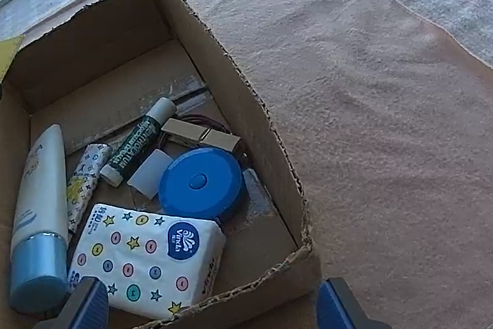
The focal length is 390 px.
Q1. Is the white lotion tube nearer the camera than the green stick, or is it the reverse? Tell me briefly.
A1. The white lotion tube, by the look of it.

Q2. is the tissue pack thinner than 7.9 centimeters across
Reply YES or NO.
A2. YES

